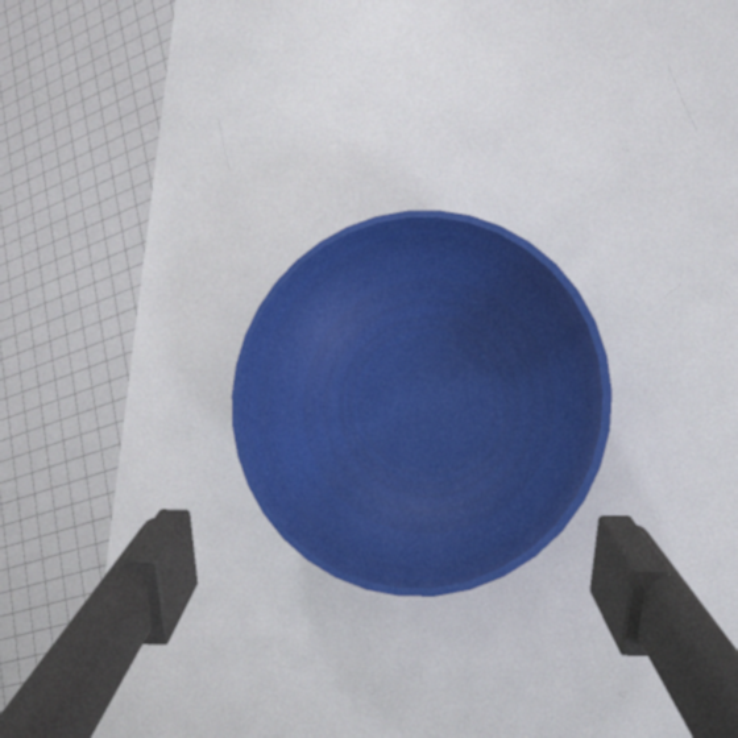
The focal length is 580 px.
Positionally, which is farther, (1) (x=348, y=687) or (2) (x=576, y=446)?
(1) (x=348, y=687)

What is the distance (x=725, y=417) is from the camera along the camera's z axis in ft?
0.755

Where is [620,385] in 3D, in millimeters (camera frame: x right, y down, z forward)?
(105, 7, 243)

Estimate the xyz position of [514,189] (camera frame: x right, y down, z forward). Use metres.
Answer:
(0.068, -0.084, 0.269)

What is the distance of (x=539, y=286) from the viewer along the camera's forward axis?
227 mm

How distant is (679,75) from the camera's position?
0.255 meters

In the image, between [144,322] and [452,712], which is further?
[144,322]

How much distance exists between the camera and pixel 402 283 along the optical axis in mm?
261

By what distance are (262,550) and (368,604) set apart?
57 mm

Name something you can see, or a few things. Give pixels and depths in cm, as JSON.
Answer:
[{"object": "bowl", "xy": [422, 403], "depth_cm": 26.2}]

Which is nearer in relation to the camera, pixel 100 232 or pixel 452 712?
pixel 452 712

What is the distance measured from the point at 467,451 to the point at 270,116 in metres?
0.207

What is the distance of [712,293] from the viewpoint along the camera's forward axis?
0.782 ft

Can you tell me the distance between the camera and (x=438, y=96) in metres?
0.287

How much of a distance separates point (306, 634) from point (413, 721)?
59 millimetres

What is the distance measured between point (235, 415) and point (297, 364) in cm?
4.1

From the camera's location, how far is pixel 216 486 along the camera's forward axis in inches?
11.42

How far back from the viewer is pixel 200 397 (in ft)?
0.985
